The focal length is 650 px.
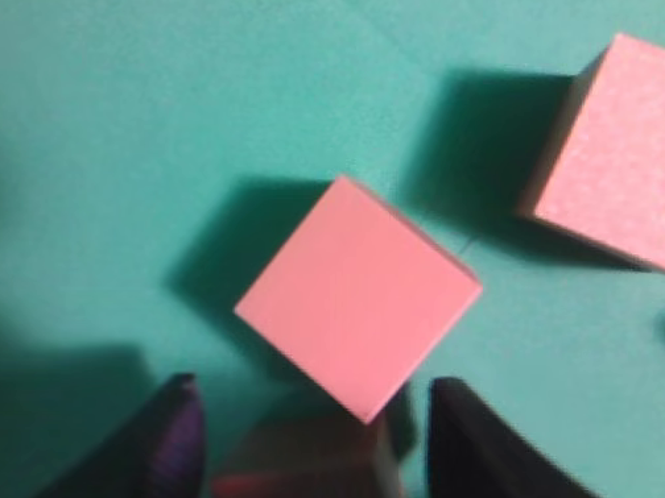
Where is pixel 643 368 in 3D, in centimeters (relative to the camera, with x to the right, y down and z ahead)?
(6.1, 2.4, 13.1)

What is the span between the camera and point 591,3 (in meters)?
0.129

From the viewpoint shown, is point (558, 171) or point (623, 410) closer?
point (558, 171)

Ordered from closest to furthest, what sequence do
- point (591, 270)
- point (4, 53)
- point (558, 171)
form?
point (558, 171), point (591, 270), point (4, 53)

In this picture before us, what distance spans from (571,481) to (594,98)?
0.057 meters

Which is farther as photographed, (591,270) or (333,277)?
(591,270)

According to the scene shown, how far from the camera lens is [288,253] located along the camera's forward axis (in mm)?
110

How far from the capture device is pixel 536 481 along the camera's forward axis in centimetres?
8.4

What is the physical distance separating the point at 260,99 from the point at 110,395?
7.6 cm

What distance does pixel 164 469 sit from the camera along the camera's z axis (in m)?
0.094

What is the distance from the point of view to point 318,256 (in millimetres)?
109

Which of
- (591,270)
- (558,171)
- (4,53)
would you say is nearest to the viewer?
(558,171)

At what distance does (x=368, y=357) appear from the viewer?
0.109 metres

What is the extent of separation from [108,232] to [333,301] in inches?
2.66

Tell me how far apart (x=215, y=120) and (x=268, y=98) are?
0.044ft

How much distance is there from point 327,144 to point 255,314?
0.046 meters

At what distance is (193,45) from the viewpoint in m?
0.147

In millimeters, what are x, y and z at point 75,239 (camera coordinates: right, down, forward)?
(-60, -2, 151)

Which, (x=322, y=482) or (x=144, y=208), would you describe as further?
(x=144, y=208)

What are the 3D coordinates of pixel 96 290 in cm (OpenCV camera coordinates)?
(-5.5, 1.0, 15.0)

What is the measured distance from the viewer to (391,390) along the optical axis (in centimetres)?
10.9

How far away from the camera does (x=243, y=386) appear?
5.71 inches

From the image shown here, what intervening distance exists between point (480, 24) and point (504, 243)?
4.5 centimetres
